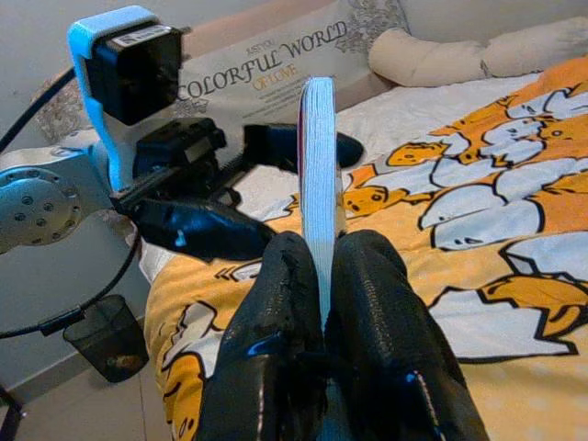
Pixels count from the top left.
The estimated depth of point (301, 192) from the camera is 10 cm.
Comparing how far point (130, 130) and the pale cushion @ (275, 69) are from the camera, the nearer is point (130, 130).
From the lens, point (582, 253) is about 38 cm away.
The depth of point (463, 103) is 102 cm.
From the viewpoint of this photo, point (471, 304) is 37 cm away.
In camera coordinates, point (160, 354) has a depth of 54 cm.
